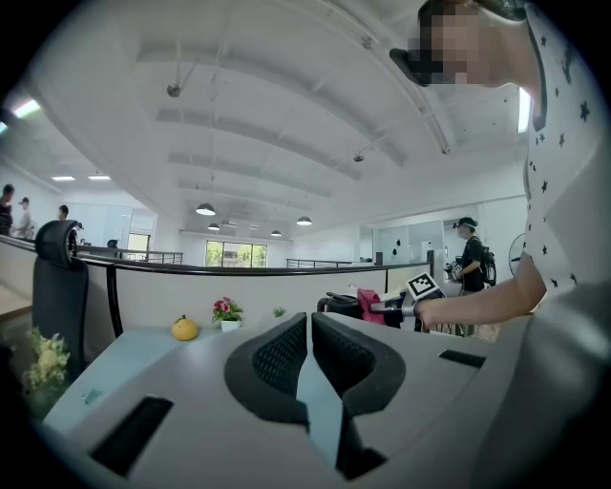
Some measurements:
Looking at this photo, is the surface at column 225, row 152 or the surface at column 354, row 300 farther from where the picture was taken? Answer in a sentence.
The surface at column 225, row 152 is further away.
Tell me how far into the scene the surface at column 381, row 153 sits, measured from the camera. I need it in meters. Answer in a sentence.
It's 2.87 meters away.
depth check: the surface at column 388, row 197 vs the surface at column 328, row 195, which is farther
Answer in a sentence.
The surface at column 328, row 195, it's more distant.
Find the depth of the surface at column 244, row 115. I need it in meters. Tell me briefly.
Roughly 2.09 meters.
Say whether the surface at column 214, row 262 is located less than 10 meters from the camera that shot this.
yes
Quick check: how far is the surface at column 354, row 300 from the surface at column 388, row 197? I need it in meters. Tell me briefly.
Roughly 3.94 meters in a straight line.
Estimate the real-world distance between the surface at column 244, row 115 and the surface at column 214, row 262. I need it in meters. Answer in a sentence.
The distance is about 4.98 meters.
